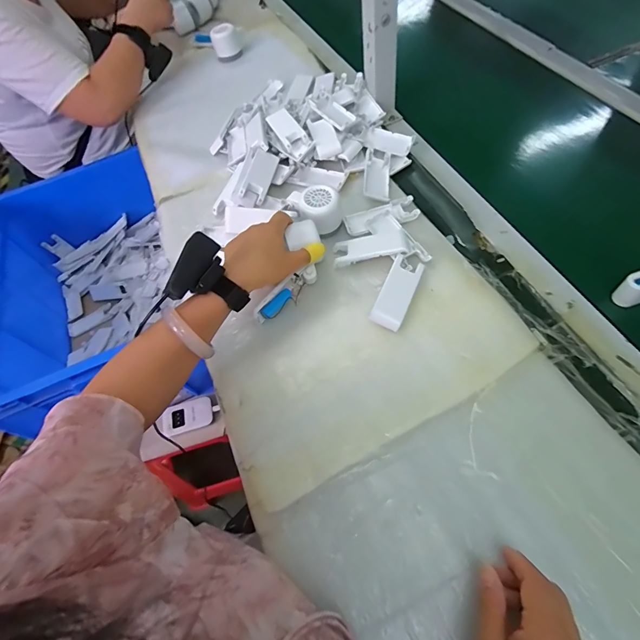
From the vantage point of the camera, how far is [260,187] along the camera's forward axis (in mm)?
569

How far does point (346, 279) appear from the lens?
50.0 centimetres

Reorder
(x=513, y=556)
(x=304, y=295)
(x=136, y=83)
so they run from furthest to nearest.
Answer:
(x=136, y=83)
(x=304, y=295)
(x=513, y=556)

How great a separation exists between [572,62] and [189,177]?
732 mm

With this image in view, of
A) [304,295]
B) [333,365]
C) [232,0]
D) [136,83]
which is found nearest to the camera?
[333,365]

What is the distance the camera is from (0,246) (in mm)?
761

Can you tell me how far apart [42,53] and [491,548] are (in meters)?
0.997

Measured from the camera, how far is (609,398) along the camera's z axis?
0.396 metres

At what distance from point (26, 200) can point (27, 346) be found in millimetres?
343

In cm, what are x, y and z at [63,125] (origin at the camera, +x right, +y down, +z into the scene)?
(-58.1, -44.0, 84.7)

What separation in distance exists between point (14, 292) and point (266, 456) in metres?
0.670

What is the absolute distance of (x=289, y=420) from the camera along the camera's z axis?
1.364 ft

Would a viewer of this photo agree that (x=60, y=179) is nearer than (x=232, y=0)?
Yes

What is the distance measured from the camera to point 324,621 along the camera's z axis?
0.292m

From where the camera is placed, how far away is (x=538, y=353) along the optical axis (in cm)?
41.5

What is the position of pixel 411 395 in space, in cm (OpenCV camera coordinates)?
(10.1, 8.3, 41.4)

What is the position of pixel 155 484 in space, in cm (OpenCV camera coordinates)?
(-12.5, 12.5, 28.4)

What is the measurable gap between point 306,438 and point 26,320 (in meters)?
0.658

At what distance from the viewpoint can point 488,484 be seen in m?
0.366

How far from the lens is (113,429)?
32.0cm

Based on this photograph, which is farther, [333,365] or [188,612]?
[333,365]

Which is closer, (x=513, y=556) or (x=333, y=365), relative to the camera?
(x=513, y=556)

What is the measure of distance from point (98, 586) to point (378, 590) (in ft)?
0.803
